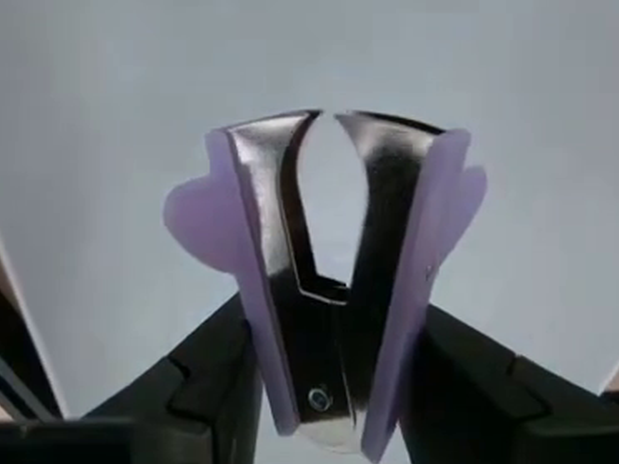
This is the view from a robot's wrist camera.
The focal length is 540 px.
Prompt: Which of the point at (503, 188) and the purple staple remover at (325, 286) is at the front, depth-wise?
[1] the point at (503, 188)
[2] the purple staple remover at (325, 286)
Response: 2

Prompt: Which of the point at (200, 461) and the point at (609, 117) is at the front, depth-wise?
[1] the point at (200, 461)
[2] the point at (609, 117)
Response: 1

Prompt: Which of the point at (353, 375) and the point at (390, 4) is at the front, depth-wise?
[1] the point at (390, 4)
[2] the point at (353, 375)
Response: 2

Prompt: Which of the point at (381, 419) and the point at (150, 90) is at the front, depth-wise?
[1] the point at (381, 419)
[2] the point at (150, 90)
Response: 1

Prompt: Estimate how far the purple staple remover at (325, 286) lies from the point at (200, 461) in the physical scene.
[1] 8 cm
[2] 16 cm
[3] 4 cm
[4] 35 cm
Response: 3

Prompt: Tell me the distance between the point at (390, 4) and the point at (381, 419).
[1] 3 cm
[2] 6 cm
[3] 11 cm
Response: 3

